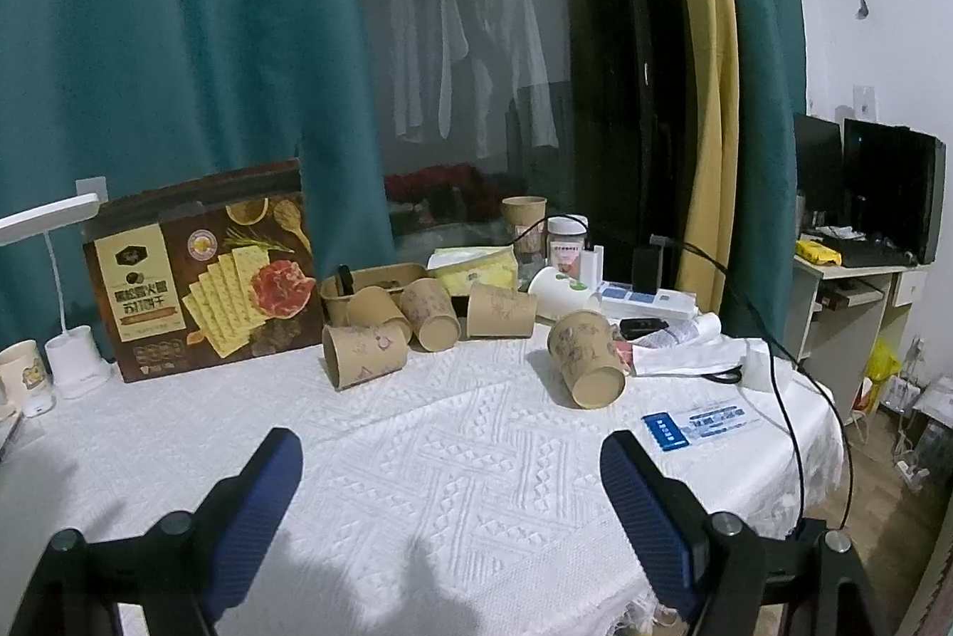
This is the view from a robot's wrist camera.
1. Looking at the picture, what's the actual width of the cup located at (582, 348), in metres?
0.059 metres
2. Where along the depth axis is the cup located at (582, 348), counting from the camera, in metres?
0.410 metres
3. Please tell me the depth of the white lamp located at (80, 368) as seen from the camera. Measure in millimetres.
497 millimetres
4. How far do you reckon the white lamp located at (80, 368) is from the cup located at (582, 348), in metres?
0.714 metres
